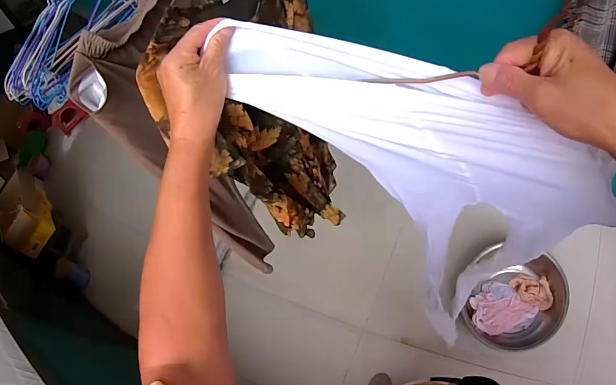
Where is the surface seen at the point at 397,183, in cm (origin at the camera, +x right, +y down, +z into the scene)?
(9.6, -1.0, 39.6)

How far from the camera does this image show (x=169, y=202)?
300 mm

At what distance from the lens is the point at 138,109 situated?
582 millimetres

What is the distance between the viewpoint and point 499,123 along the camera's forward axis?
269 millimetres

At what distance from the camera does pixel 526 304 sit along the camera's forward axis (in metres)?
1.177

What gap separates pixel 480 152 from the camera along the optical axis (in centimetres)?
29.6

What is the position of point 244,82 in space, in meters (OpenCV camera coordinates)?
(-0.061, -0.100, 0.334)

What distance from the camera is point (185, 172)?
0.985ft

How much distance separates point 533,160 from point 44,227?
2.281 m

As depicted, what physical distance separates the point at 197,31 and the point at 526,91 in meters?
0.265

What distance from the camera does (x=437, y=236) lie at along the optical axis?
46.5 centimetres

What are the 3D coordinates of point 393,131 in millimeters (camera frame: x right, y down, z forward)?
(70, -52, 307)

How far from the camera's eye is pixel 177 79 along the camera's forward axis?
0.977 feet

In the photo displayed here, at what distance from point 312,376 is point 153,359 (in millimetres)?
1292

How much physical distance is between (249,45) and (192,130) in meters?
0.093

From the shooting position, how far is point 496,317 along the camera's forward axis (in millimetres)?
1173
